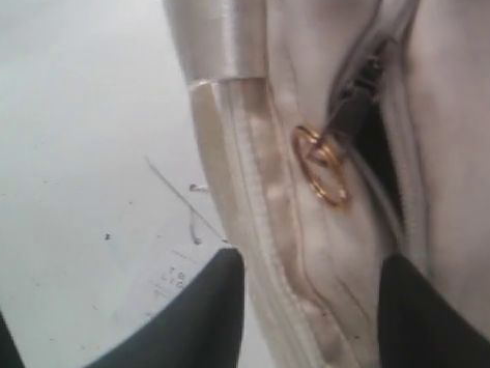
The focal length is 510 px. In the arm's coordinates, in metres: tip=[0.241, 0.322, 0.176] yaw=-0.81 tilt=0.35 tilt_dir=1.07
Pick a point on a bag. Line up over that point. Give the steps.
Bag: at (422, 93)
Where the gripper would land: (322, 254)
Gap right in the picture ≈ 0.028 m
Gap up in the picture ≈ 0.050 m
Picture right, in the arm's axes = (cos(yaw), sin(yaw)) = (cos(-0.81), sin(-0.81)) = (0.689, -0.724)
Picture up, in the arm's axes = (-sin(yaw), cos(yaw)) = (0.724, 0.689)
Move = gap right × picture right + gap up × picture up = 0.028 × (0.689, -0.724) + 0.050 × (0.724, 0.689) = (0.055, 0.014) m
Target = tip + move = (0.241, 0.322) + (0.055, 0.014) = (0.296, 0.336) m
Distance to move = √(0.055² + 0.014²) = 0.057 m
Lined up before the move (within 0.02 m)? 0.057 ≥ 0.02, so no
